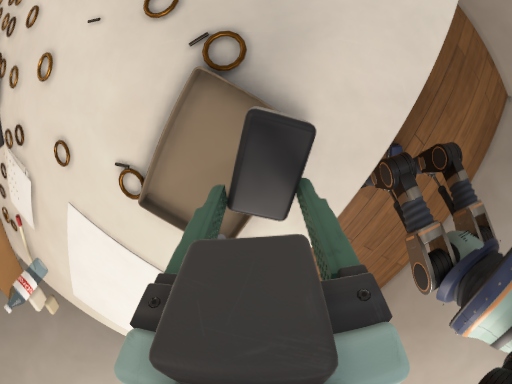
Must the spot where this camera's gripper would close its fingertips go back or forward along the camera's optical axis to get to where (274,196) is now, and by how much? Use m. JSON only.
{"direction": "back", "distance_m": 0.020}

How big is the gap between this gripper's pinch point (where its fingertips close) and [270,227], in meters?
0.161

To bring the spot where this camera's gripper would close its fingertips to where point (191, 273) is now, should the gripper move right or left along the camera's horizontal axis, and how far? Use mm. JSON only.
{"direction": "left", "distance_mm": 18}

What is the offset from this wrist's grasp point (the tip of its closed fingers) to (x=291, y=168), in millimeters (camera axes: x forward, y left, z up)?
(-30, -20, 15)

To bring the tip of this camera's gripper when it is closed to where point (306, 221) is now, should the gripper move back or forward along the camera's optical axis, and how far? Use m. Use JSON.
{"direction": "back", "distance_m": 0.044}

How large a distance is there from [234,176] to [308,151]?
0.055 meters

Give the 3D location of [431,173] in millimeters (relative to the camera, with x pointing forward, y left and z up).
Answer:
(650, -761, 80)

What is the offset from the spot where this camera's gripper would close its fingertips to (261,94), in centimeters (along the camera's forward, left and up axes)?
(6.3, -0.2, 11.9)

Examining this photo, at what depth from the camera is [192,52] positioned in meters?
0.207

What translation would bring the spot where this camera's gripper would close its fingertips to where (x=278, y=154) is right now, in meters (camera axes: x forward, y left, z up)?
(-0.034, -0.011, 0.024)

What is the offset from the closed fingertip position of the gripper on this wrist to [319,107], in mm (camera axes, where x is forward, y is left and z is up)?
(67, -77, 106)

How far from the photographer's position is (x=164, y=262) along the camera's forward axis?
367mm

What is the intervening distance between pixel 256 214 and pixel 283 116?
0.075 metres

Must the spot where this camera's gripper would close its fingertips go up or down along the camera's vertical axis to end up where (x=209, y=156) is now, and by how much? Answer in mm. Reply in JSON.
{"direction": "up", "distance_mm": 46}

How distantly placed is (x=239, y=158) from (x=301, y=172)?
4.4 cm

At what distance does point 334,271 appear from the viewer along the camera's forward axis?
74mm

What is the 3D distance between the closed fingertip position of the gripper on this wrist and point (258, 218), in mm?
148

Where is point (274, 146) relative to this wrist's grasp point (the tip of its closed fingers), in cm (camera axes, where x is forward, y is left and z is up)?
(-3.7, -0.8, 2.9)

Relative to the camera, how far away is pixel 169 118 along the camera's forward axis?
8.75 inches

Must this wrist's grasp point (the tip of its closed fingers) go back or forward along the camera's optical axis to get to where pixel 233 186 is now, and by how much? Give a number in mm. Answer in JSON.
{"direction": "back", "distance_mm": 22}
